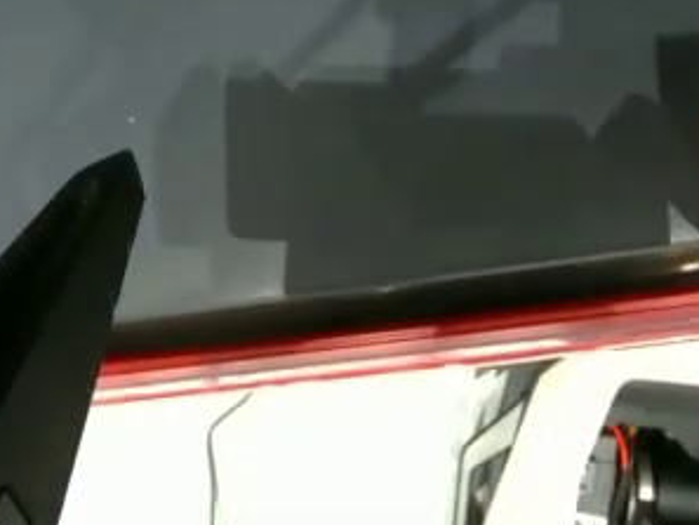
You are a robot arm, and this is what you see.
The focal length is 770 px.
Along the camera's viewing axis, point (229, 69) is 16 centimetres out.
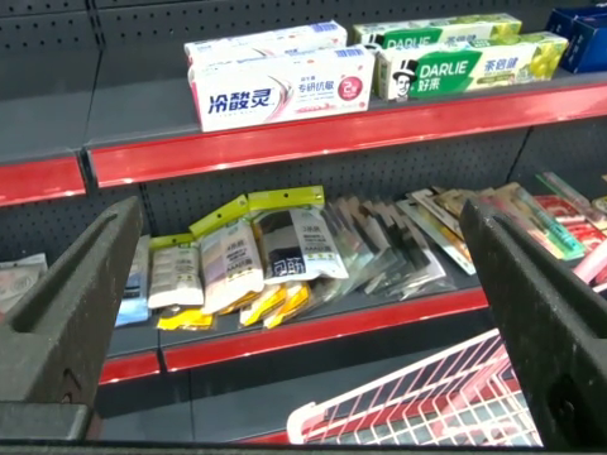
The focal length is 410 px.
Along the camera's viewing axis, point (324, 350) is 115 centimetres out.
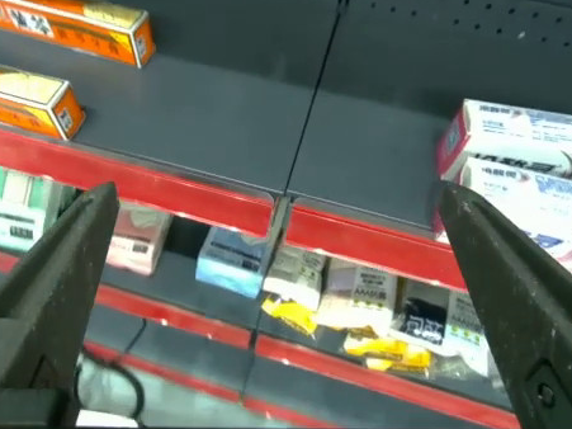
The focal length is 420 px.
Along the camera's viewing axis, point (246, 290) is 72 centimetres out.
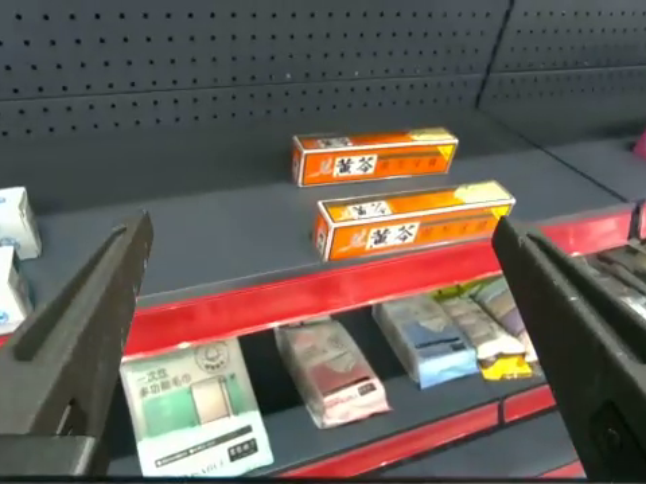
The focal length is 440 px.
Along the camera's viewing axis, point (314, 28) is 56 centimetres out.
